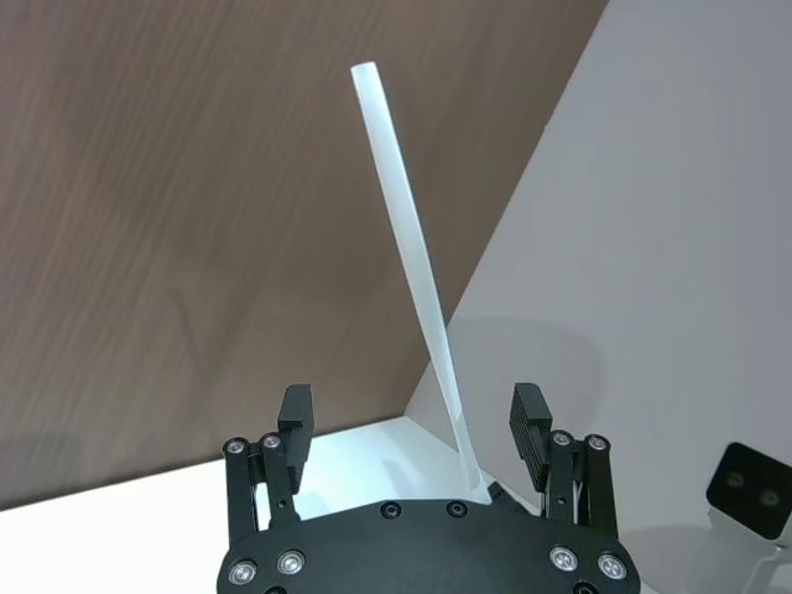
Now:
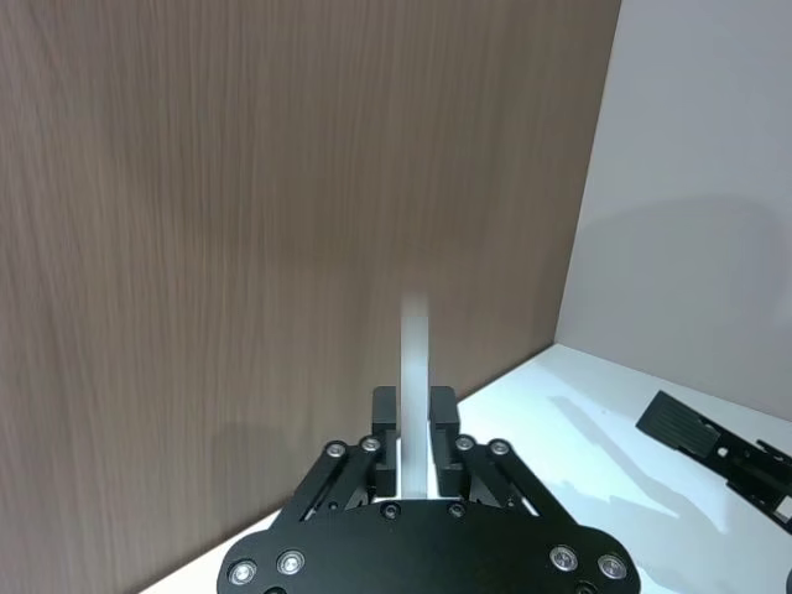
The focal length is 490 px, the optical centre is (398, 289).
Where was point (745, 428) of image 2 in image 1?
hidden
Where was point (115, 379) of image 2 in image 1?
out of view
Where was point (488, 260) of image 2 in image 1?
[366, 315]
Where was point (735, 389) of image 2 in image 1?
hidden
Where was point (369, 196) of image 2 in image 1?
[281, 219]
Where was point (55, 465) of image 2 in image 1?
out of view
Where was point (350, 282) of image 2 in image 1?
[237, 287]
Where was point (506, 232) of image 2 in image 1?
[390, 297]
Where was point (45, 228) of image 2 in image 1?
out of view
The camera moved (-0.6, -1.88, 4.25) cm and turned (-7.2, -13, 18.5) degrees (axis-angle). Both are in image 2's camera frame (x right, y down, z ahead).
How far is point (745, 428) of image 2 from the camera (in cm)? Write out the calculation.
Same point in image 1: hidden, so can't triangulate
Depth ≈ 59.3 cm
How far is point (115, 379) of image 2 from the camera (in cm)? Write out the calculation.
Same point in image 1: out of view, so can't triangulate
Depth ≈ 24.5 cm
